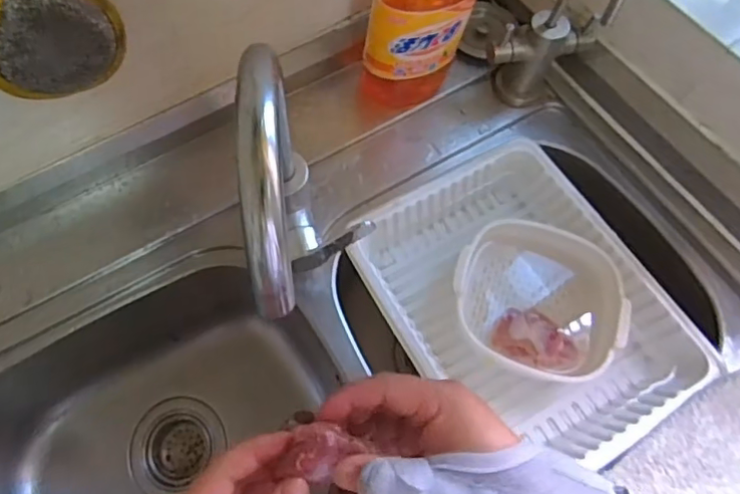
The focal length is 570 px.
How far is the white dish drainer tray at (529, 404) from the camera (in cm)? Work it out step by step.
Endpoints: (415, 190), (636, 443)
Real size: about 35.6 cm
Apparent size = sqrt((636 - 415)^2 + (443 - 190)^2) = 336 px
Distance from the camera = focal length * real size / apparent size = 570 * 35.6 / 336 = 60.4 cm
